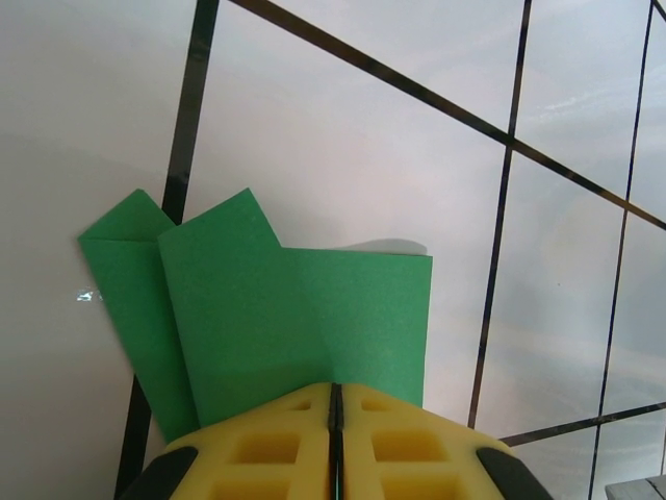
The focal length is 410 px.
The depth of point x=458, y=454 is 6.2 centimetres.
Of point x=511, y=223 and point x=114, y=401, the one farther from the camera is point x=511, y=223.
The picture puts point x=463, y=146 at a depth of 11.9 centimetres.
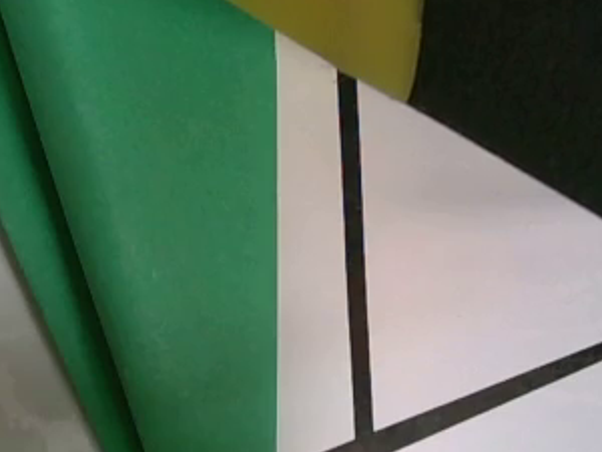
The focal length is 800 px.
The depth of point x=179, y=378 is 8.1 centimetres.
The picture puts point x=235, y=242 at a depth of 8.7 centimetres.
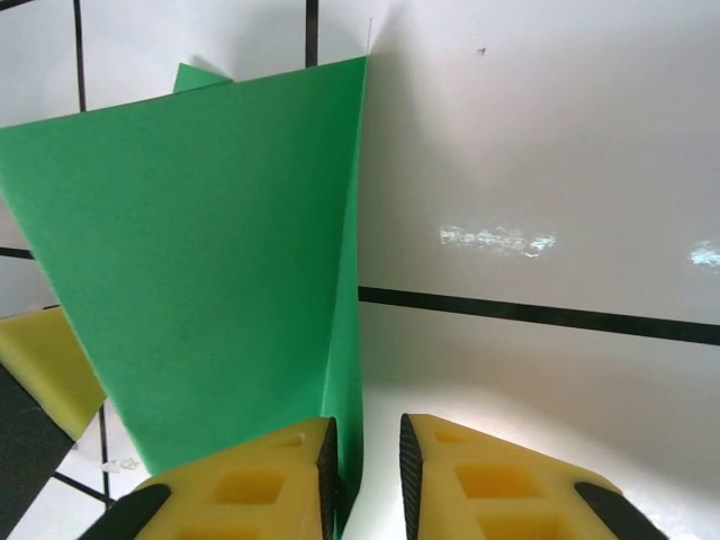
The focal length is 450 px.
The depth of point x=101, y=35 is 15.2 centimetres.
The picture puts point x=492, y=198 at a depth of 10.0 centimetres.
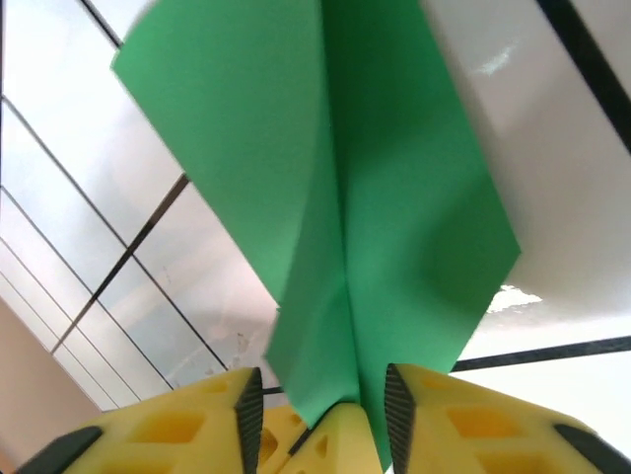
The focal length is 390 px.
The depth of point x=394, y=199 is 9.9 centimetres.
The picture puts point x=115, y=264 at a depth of 22.4 centimetres.
